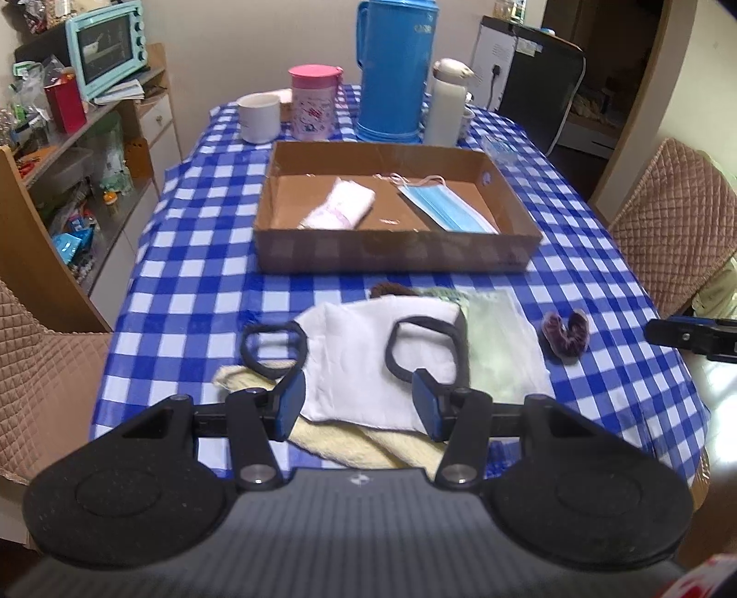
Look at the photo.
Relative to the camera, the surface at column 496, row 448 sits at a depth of 27 centimeters.
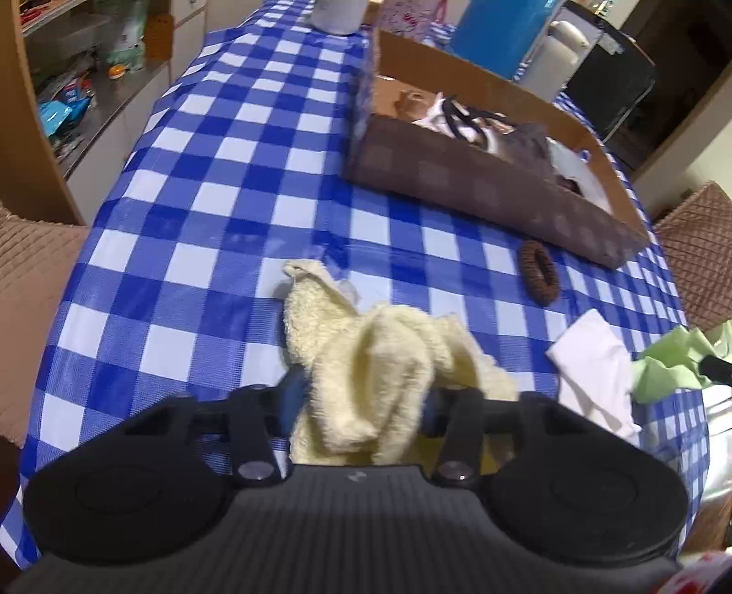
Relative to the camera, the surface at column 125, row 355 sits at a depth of 15 centimeters.
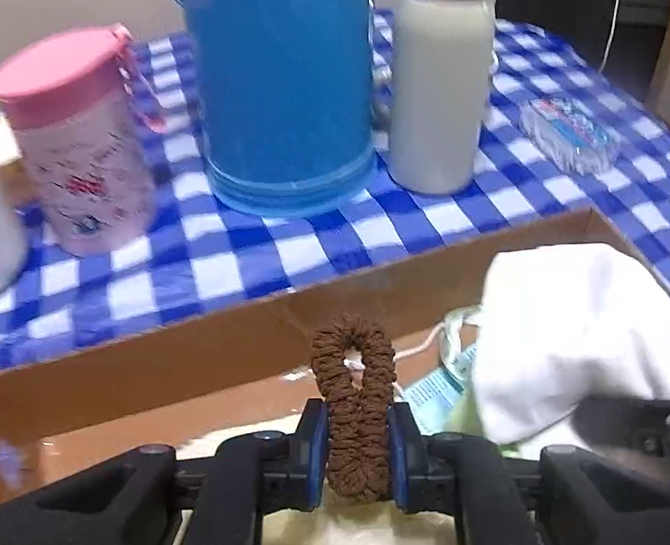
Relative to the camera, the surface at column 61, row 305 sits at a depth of 32 centimeters.
